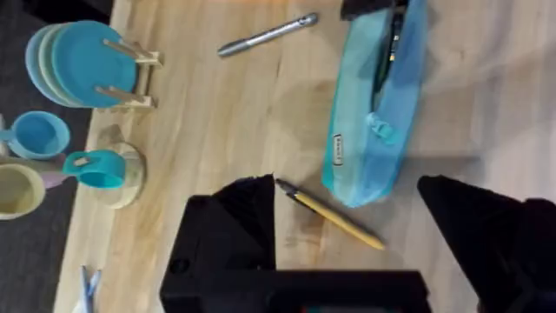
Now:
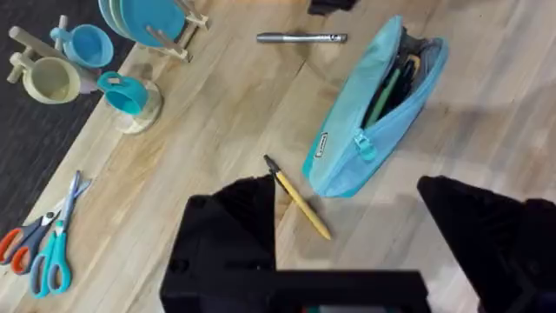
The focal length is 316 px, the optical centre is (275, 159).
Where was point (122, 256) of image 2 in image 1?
out of view
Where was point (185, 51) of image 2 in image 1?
[148, 97]
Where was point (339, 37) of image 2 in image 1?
[308, 19]
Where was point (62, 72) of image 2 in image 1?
[20, 177]
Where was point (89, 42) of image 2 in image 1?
[38, 131]
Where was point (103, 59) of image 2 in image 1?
[61, 143]
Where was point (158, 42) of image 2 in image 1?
[115, 99]
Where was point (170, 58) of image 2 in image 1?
[135, 110]
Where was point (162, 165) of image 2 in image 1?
[168, 229]
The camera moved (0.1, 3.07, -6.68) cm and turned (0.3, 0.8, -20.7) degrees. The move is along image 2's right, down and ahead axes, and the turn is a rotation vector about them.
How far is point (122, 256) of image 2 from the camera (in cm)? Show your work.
In image 1: out of view, so can't triangulate
Depth by eye: about 49.5 cm
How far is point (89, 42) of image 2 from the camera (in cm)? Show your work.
In image 1: (38, 131)
Lens distortion: small
Corrected for the turn = (38, 131) rotated by (-0.3, -0.8, 20.7) degrees = (57, 49)
Shift in x = 57 - 89 = -32 px
Pixels from centre = 57 - 275 = -218 px
Depth = (focal length * move right - pixels from centre * move ahead) / shift = (316 * 0.1 - (-218) * (-6.68)) / (-32) = (31.6 - 1456.24) / (-32) = -1424.64 / (-32) = 44.5 cm
